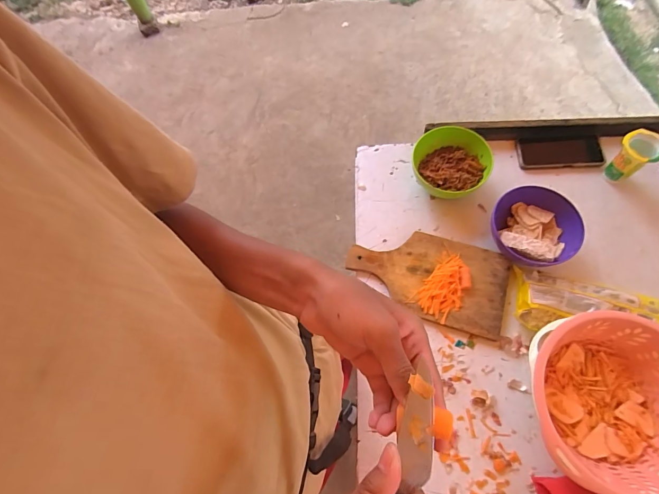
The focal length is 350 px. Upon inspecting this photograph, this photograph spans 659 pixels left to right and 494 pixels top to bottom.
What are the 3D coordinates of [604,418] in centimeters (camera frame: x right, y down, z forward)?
(42.0, 26.0, 52.0)

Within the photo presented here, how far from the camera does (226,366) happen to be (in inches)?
11.32

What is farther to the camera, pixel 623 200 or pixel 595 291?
pixel 623 200

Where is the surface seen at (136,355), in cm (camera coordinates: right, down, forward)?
(-10.8, 6.1, 20.3)

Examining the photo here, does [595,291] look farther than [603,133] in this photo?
No

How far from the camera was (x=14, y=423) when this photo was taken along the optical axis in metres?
0.148

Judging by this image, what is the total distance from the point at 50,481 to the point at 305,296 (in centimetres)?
16.7

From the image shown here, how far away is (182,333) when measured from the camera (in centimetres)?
24.0

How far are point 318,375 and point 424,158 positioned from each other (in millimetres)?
497

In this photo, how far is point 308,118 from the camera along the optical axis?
72.08 inches

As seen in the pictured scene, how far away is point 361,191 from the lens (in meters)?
0.754

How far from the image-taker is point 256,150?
1757 millimetres

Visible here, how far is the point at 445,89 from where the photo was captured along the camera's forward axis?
71.12 inches

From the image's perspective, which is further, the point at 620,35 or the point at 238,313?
the point at 620,35

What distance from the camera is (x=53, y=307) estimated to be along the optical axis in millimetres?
166

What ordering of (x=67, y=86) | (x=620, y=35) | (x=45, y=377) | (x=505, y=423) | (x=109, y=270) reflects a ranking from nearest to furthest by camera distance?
(x=45, y=377) < (x=109, y=270) < (x=67, y=86) < (x=505, y=423) < (x=620, y=35)

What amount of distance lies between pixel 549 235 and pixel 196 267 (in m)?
0.615

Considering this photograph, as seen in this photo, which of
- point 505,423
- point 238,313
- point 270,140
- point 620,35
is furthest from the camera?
point 620,35

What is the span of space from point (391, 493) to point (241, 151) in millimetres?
1723

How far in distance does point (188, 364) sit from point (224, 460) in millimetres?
98

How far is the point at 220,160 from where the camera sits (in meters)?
1.777

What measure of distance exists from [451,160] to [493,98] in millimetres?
1398

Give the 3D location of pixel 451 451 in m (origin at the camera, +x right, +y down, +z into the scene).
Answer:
(0.193, 0.324, 0.551)
